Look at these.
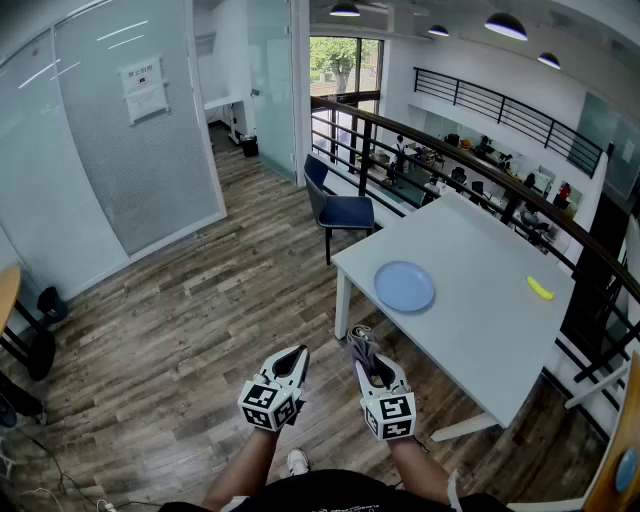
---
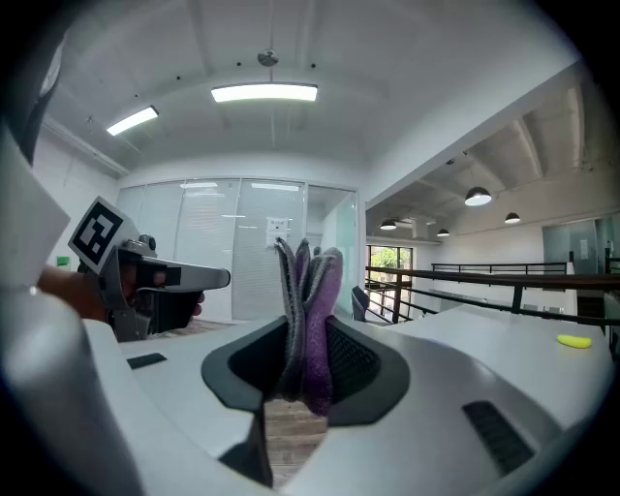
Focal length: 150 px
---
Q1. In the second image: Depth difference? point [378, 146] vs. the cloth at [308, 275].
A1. 6.8 feet

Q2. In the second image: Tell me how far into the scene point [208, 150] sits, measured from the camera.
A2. 7.4 feet

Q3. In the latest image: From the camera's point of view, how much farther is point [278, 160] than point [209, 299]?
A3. 1.2 feet

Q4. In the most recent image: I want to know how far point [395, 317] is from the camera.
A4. 5.6 feet

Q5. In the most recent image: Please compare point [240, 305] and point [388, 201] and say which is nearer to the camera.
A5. Point [240, 305]

